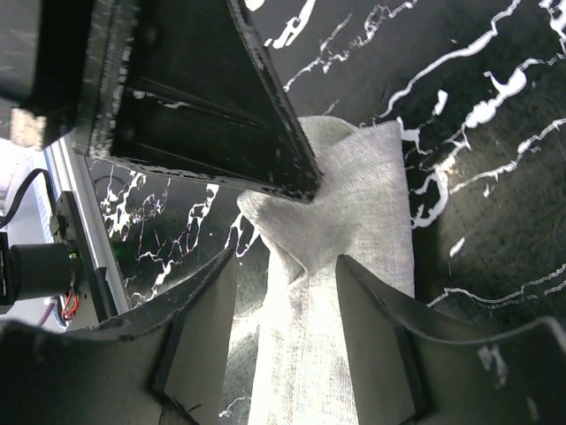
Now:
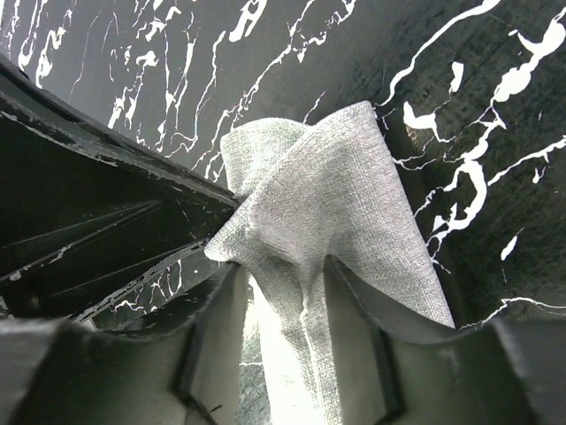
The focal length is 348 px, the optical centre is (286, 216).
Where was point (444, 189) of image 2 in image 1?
[416, 191]
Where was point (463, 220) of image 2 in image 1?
[426, 220]
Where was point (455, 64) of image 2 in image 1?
[440, 91]
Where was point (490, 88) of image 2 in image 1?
[463, 115]
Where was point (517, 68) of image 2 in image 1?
[486, 102]
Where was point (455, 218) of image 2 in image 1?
[421, 216]
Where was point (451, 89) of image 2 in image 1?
[434, 111]
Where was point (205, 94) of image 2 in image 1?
hidden
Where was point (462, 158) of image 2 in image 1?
[433, 168]
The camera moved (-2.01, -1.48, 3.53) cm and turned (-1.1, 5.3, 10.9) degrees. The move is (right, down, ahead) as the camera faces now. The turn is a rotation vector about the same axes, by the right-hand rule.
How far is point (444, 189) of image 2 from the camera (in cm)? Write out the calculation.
In image 1: (416, 191)
Lens distortion: small
With the camera's turn undone = (416, 191) rotated by (1.1, -5.3, -10.9) degrees = (373, 165)
Disparity in x = 373 - 444 = -71 px
Pixels from centre = 373 - 286 = 87 px
Depth = (focal length · move right - pixels from centre · move ahead) / disparity = (348 · (-2.01) - 87 · 3.53) / (-71) = (-699.48 - 307.11) / (-71) = -1006.59 / (-71) = 14.2 cm
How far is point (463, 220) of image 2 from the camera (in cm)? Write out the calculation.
In image 1: (426, 220)
Lens distortion: small
With the camera's turn undone = (426, 220) rotated by (1.1, -5.3, -10.9) degrees = (388, 191)
Disparity in x = 388 - 463 = -75 px
Pixels from centre = 388 - 286 = 102 px
Depth = (focal length · move right - pixels from centre · move ahead) / disparity = (348 · (-2.01) - 102 · 3.53) / (-75) = (-699.48 - 360.06) / (-75) = -1059.54 / (-75) = 14.1 cm
